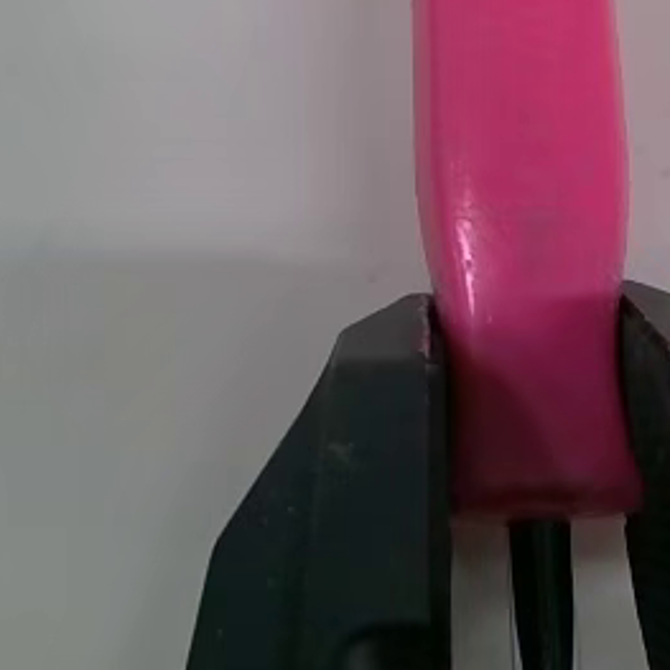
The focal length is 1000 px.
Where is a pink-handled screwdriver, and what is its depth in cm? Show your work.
Position in the image: (510, 14)
Endpoints: (435, 283), (621, 275)
Apparent size = sqrt((621 - 435)^2 + (283 - 275)^2) = 186 px
True size ≈ 1.7 cm
Depth = focal length * true size / apparent size = 1000 * 1.7 / 186 = 9.1 cm
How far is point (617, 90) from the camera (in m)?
0.097
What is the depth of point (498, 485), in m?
0.082
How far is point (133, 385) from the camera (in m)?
0.097
